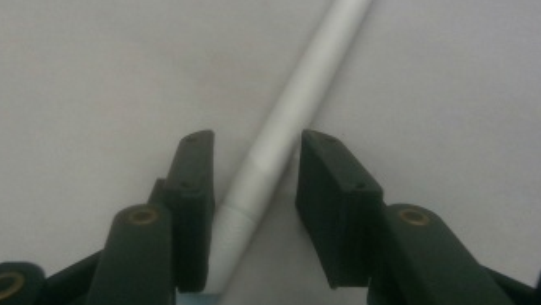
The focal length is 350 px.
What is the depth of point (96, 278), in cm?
5.3
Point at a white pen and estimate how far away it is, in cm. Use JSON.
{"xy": [243, 207], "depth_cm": 10.9}
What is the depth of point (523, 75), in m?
0.12
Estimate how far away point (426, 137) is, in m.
0.12
